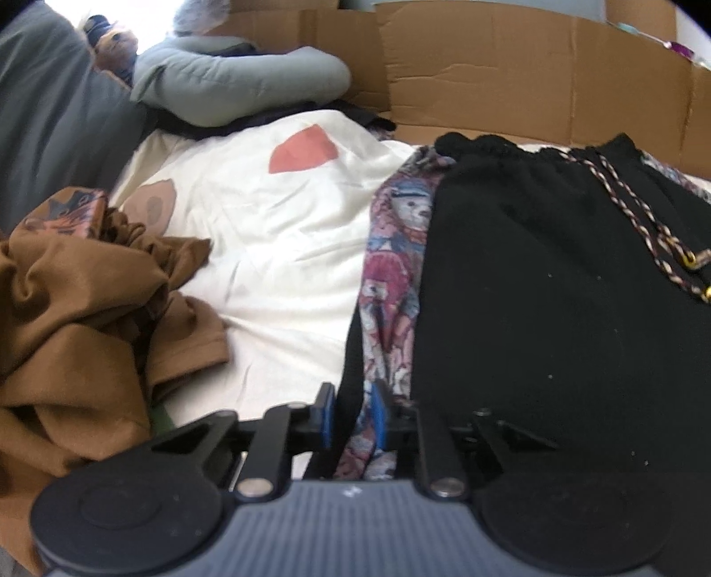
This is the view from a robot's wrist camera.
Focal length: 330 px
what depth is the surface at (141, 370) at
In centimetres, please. 14.9cm.
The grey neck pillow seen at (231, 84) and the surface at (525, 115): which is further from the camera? The surface at (525, 115).
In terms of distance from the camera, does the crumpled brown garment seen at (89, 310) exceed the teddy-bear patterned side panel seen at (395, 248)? No.
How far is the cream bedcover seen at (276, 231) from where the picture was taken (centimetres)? 24.5cm.
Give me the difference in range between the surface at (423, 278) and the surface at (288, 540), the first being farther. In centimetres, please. 15.1cm.
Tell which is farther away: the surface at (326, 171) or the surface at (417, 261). The surface at (326, 171).
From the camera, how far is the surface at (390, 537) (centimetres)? 4.4cm.
